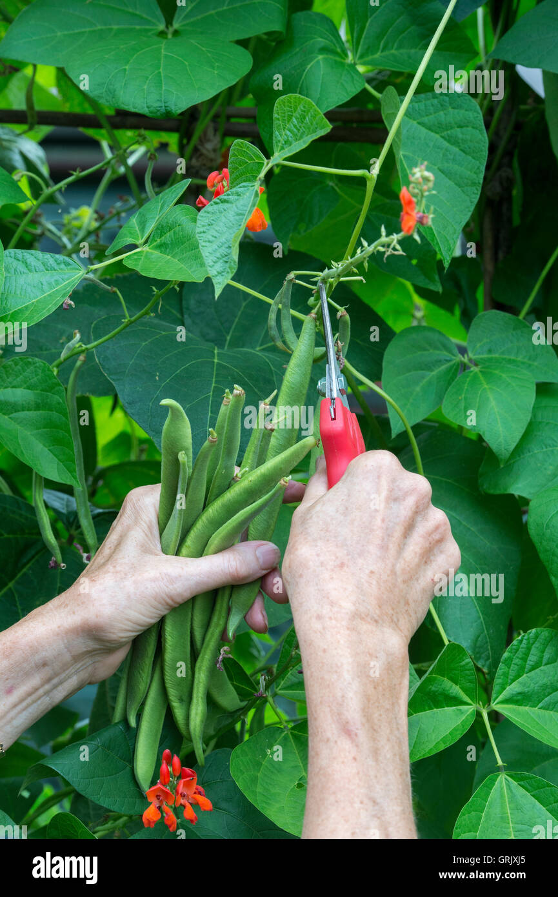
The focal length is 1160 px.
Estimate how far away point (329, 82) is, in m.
1.009
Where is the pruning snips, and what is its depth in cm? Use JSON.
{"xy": [335, 409], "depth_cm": 81.7}
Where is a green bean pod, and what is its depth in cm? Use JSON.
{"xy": [275, 450], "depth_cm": 84.7}
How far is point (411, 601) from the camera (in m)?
0.802
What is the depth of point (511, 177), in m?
1.212
